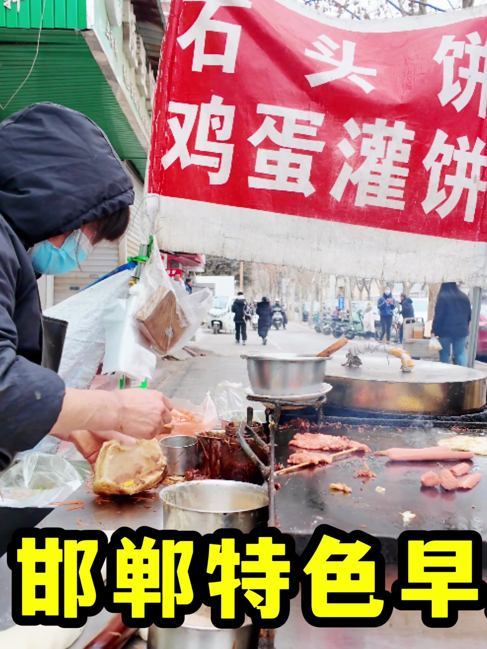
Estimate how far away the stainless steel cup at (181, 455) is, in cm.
255.5
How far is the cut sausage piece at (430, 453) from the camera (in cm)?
211.5
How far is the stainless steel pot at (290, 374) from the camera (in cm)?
236.1
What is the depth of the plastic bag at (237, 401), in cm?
389.1
